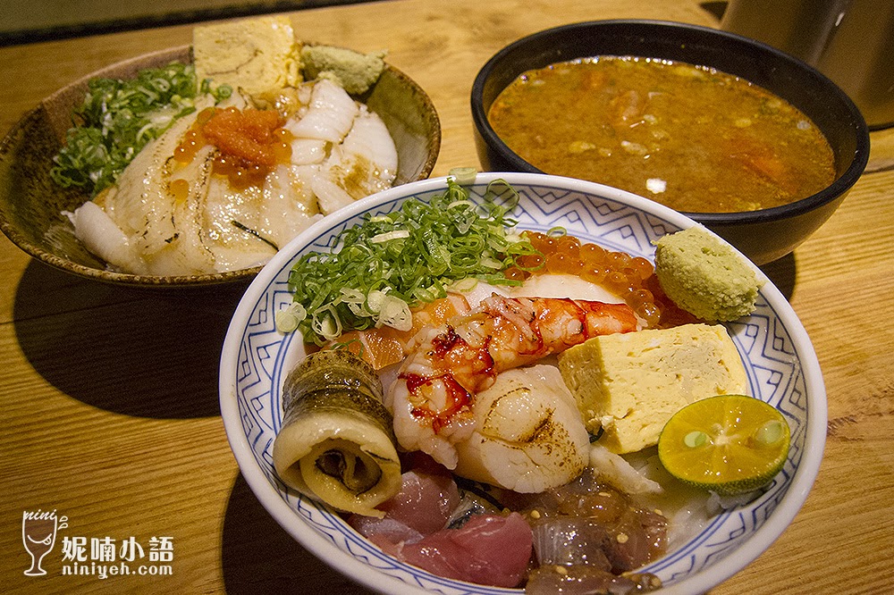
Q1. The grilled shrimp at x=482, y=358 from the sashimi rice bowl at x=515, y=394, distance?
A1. Approx. 1.3 cm

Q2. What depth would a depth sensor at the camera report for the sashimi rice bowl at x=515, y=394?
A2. Approx. 21.2 cm

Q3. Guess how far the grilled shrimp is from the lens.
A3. Approx. 21.5 cm

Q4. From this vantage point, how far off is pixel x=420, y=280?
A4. Approx. 24.7 cm

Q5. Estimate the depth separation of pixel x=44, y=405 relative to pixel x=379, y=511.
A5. Approx. 7.8 cm

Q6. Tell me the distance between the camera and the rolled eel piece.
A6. Approx. 19.0 cm

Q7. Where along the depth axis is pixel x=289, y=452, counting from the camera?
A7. Approx. 19.1 cm

